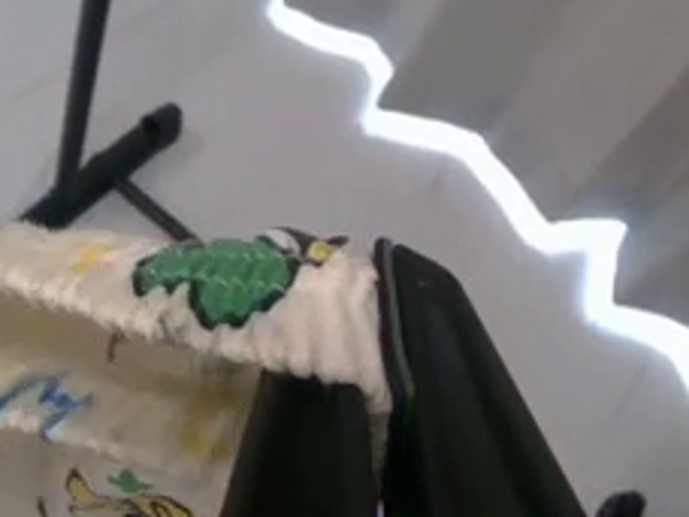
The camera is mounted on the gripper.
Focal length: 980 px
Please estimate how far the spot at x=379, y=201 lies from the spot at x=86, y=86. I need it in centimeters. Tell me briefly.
Straight-line distance, the spot at x=379, y=201 to the spot at x=86, y=86: 46.1 centimeters.
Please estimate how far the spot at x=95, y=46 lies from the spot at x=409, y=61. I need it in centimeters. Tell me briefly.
Straight-line distance, the spot at x=95, y=46 to the spot at x=409, y=61: 49.9 centimeters.
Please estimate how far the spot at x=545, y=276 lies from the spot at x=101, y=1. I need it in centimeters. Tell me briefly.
Straight-line distance, the spot at x=545, y=276 to the spot at x=101, y=1: 70.1 centimeters.
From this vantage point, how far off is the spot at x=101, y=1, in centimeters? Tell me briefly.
The camera is separated from the spot at x=101, y=1 by 82.4 centimeters.
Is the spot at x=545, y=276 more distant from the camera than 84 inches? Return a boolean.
False
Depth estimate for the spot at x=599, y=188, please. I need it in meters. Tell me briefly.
The spot at x=599, y=188 sits 1.244 meters from the camera.
